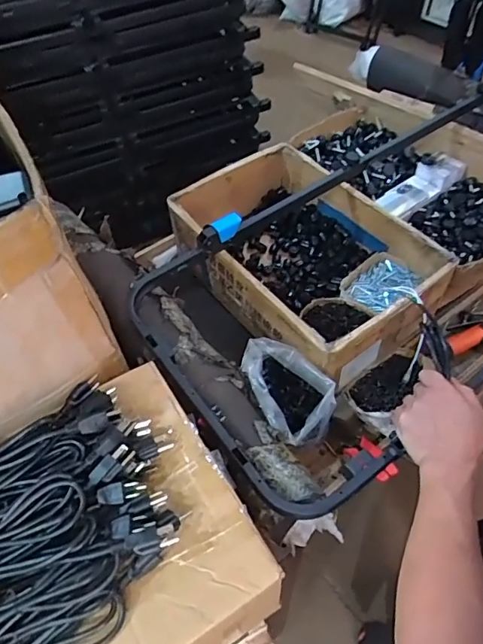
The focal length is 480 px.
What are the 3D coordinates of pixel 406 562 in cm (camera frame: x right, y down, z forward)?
(15.8, 23.0, 46.0)

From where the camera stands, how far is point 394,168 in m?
1.219

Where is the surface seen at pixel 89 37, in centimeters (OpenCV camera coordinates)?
(-45.8, -85.4, 144.6)

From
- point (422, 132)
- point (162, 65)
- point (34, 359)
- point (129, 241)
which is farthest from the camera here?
point (129, 241)

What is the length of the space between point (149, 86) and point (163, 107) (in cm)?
8.5

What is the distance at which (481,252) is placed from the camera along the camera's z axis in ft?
3.336

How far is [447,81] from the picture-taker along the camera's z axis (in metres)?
1.266

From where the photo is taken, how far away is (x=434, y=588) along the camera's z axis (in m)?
0.439

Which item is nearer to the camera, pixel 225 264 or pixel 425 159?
pixel 225 264

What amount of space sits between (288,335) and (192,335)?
16.9 cm

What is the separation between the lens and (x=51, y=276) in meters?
0.549

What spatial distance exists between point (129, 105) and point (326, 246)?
0.881 meters

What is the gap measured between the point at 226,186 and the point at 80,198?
0.836 m

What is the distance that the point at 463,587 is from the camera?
44.1 centimetres

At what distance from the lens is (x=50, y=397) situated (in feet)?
2.126

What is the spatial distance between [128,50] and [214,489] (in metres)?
1.441

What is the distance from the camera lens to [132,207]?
186.2 centimetres

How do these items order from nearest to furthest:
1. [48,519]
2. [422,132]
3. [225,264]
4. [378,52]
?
[48,519] → [225,264] → [422,132] → [378,52]

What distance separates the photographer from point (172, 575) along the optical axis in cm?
53.6

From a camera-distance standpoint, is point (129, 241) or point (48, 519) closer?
point (48, 519)

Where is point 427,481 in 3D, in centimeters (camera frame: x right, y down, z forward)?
(21.5, 18.4, 55.5)

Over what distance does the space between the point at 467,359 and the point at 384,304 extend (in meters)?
0.210

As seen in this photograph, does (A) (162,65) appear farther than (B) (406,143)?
Yes
